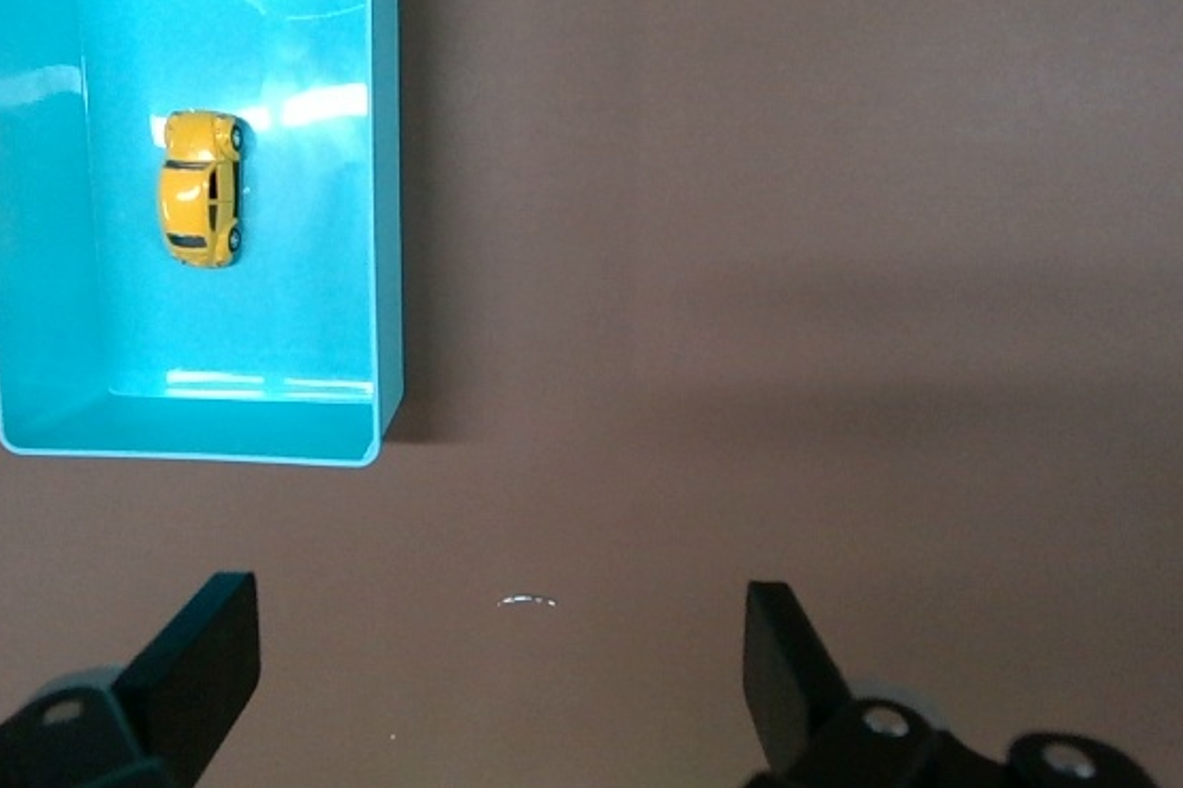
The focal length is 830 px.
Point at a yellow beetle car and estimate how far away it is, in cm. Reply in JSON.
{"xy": [199, 176], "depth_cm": 53.6}
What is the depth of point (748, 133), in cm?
54.9
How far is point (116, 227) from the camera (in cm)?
58.5
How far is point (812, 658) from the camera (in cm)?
12.2
